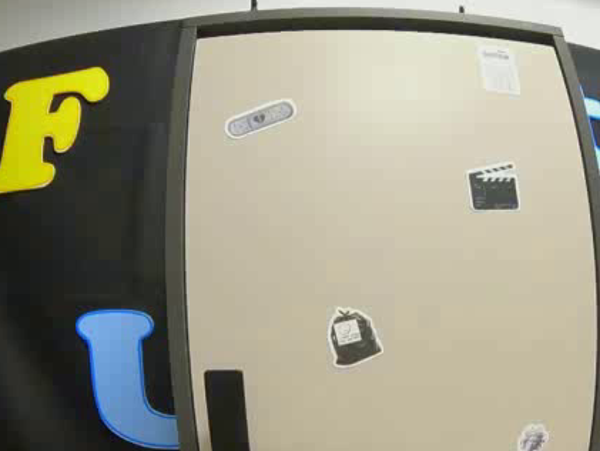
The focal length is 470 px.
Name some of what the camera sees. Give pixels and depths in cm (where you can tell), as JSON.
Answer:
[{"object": "dark vertical handle", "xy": [230, 443]}, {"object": "cabinet door", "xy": [398, 243], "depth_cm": 33.9}, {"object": "shoe cabinet", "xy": [392, 343], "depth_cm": 32.4}]

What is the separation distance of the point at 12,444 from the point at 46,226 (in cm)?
51.5

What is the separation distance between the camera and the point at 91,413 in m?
0.753

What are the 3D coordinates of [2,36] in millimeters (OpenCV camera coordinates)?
(-840, -646, 1015)

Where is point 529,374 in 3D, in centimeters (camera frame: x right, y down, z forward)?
(18.0, 13.0, 31.7)

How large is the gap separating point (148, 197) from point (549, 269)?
0.723m

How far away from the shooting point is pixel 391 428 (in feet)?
1.019

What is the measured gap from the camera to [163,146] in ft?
2.916

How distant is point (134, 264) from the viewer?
0.828 meters

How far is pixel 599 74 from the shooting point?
0.981 meters

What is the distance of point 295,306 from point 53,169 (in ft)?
2.509

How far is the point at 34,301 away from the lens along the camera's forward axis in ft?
2.624

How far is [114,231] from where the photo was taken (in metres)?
0.841

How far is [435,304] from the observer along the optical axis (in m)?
0.330

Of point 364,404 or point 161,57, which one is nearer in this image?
point 364,404

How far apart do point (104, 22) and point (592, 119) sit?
4.023 ft

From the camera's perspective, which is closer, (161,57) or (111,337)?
(111,337)

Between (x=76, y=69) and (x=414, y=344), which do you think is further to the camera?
(x=76, y=69)
